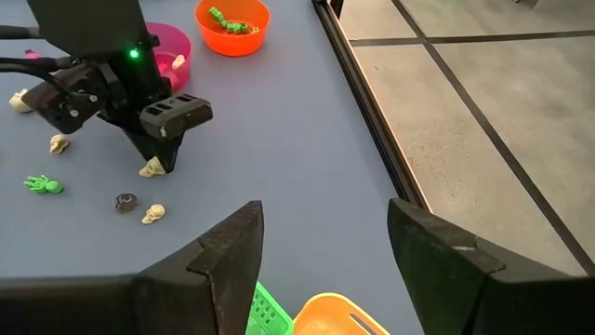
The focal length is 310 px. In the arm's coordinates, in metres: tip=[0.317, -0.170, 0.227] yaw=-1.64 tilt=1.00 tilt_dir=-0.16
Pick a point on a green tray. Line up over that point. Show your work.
Green tray: pixel (270, 321)
Spot straight below the gripper: (279, 311)
Gap right in the image ≈ -0.006 m
Gap up in the image ≈ -0.002 m
Image right, in the arm's axes = (cos(yaw), sin(yaw)) = (cos(-1.64), sin(-1.64)) = (-0.069, -0.998)
Image up, in the arm's axes = (-sin(yaw), cos(yaw)) = (0.998, -0.069)
Move = gap right × image right + gap up × image up = -0.006 × (-0.069, -0.998) + (-0.002) × (0.998, -0.069) = (-0.002, 0.006) m
Target = tip + move = (0.317, -0.170) + (-0.002, 0.006) = (0.315, -0.164) m
Distance to move = √((-0.002)² + 0.006²) = 0.006 m
Lined up already (within 0.02 m)? 0.006 < 0.02, so yes
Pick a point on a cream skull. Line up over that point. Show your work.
Cream skull: pixel (155, 212)
Spot straight below the gripper: (279, 311)
Gap right in the image ≈ -0.132 m
Gap up in the image ≈ 0.099 m
Image right, in the arm's axes = (cos(yaw), sin(yaw)) = (cos(-1.64), sin(-1.64)) = (-0.069, -0.998)
Image up, in the arm's axes = (-sin(yaw), cos(yaw)) = (0.998, -0.069)
Move = gap right × image right + gap up × image up = -0.132 × (-0.069, -0.998) + 0.099 × (0.998, -0.069) = (0.108, 0.125) m
Target = tip + move = (0.317, -0.170) + (0.108, 0.125) = (0.425, -0.045) m
Distance to move = √(0.108² + 0.125²) = 0.165 m
Lined up already (within 0.02 m)? 0.165 ≥ 0.02, so no
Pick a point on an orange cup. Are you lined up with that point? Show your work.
Orange cup: pixel (238, 43)
Spot straight below the gripper: (279, 311)
Gap right in the image ≈ -0.077 m
Gap up in the image ≈ 0.372 m
Image right, in the arm's axes = (cos(yaw), sin(yaw)) = (cos(-1.64), sin(-1.64)) = (-0.069, -0.998)
Image up, in the arm's axes = (-sin(yaw), cos(yaw)) = (0.998, -0.069)
Move = gap right × image right + gap up × image up = -0.077 × (-0.069, -0.998) + 0.372 × (0.998, -0.069) = (0.377, 0.051) m
Target = tip + move = (0.317, -0.170) + (0.377, 0.051) = (0.694, -0.119) m
Distance to move = √(0.377² + 0.051²) = 0.380 m
Lined up (within 0.02 m)? 0.380 ≥ 0.02, so no
